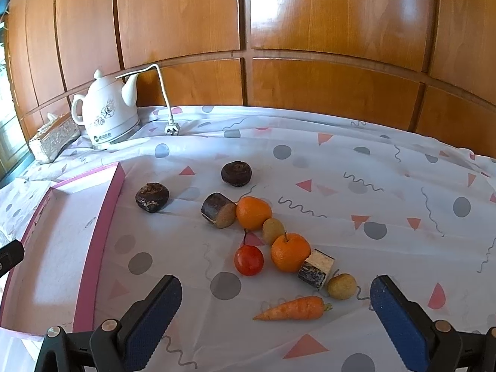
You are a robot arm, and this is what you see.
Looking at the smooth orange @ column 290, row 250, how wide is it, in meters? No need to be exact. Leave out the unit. 0.03
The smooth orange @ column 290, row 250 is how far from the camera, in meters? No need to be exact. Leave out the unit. 0.21
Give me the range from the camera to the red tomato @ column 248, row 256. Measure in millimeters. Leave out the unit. 215
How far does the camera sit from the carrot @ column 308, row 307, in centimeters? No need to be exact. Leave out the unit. 18
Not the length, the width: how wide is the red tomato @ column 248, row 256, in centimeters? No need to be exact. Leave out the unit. 3
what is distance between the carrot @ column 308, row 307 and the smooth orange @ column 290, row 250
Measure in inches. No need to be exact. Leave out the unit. 2
